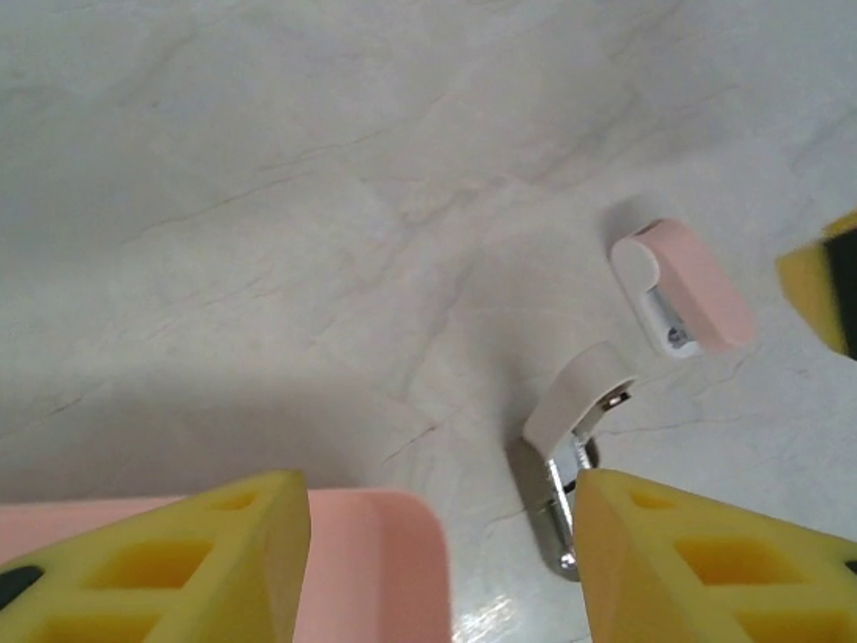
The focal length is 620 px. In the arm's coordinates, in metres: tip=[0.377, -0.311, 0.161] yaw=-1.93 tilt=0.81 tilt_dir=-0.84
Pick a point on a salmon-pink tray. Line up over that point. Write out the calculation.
Salmon-pink tray: at (369, 567)
Where the gripper would land: (267, 455)
Error right in the image ≈ 0.039 m
Error up in the image ≈ -0.040 m
Image right, in the arm's axes = (cos(yaw), sin(yaw)) = (cos(-1.93), sin(-1.93)) = (-0.352, -0.936)
Image up, in the arm's axes = (-sin(yaw), cos(yaw)) = (0.936, -0.352)
Move = error right × image right + error up × image up = 0.039 × (-0.352, -0.936) + (-0.040) × (0.936, -0.352) = (-0.051, -0.022) m
New position = tip + move = (0.377, -0.311) + (-0.051, -0.022) = (0.326, -0.333) m
Length of the move = √((-0.051)² + (-0.022)²) = 0.056 m
Lined up before the move (within 0.02 m)? 0.056 ≥ 0.02, so no
